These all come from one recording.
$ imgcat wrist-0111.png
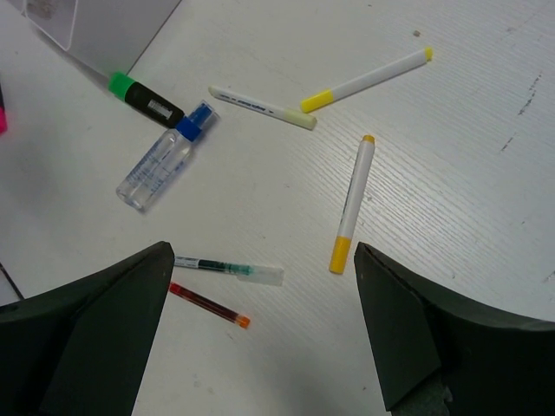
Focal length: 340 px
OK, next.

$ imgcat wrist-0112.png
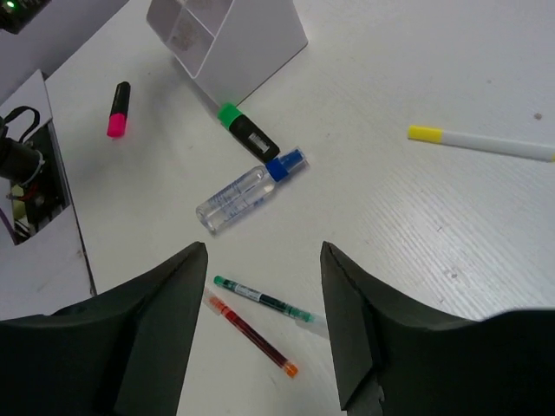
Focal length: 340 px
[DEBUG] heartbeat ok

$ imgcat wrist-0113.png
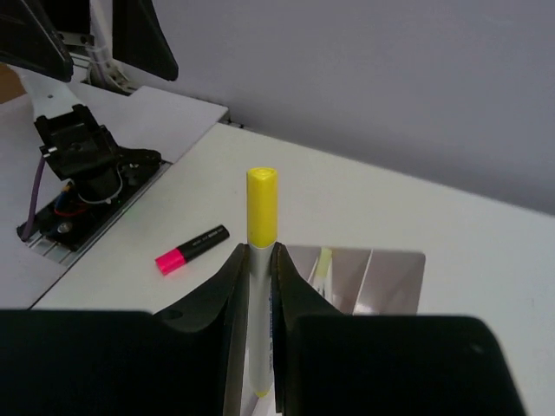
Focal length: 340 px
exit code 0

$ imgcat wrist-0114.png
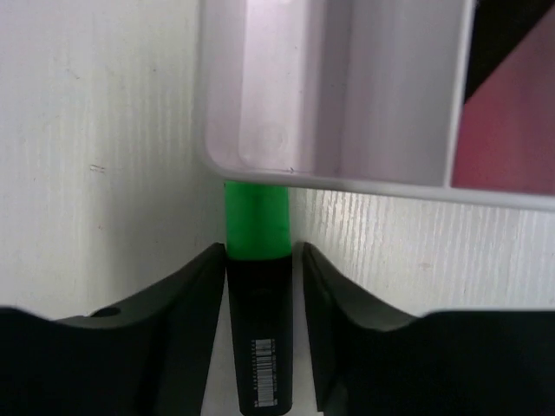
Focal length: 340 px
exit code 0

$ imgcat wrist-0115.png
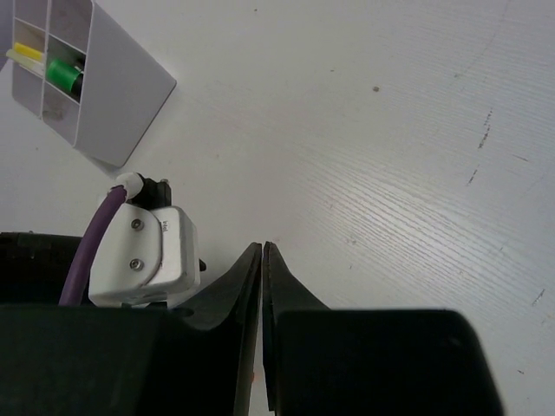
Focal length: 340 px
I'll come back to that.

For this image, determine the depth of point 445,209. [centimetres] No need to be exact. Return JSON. {"value_cm": 29}
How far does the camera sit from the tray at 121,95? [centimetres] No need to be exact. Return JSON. {"value_cm": 40}
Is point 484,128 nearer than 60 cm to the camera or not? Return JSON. {"value": true}
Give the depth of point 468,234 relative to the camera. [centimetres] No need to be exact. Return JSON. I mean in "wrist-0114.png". {"value_cm": 15}
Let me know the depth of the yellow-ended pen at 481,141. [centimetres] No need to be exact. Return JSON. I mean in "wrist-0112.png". {"value_cm": 30}
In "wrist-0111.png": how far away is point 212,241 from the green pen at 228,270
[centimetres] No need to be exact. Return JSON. {"value_cm": 4}
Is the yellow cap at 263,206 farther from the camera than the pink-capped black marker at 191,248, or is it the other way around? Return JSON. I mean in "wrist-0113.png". {"value": "pink-capped black marker"}
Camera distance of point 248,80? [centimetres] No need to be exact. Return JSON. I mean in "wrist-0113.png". {"value_cm": 64}
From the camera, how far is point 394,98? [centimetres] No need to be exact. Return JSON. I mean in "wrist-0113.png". {"value_cm": 54}
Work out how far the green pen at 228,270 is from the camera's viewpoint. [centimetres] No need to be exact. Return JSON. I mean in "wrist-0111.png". {"value_cm": 32}
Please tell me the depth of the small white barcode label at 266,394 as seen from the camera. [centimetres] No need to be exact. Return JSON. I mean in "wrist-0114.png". {"value_cm": 14}
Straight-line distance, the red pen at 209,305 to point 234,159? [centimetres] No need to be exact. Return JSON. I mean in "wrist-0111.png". {"value_cm": 14}
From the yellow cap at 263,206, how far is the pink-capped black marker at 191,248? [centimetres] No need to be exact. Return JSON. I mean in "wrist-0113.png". {"value_cm": 35}
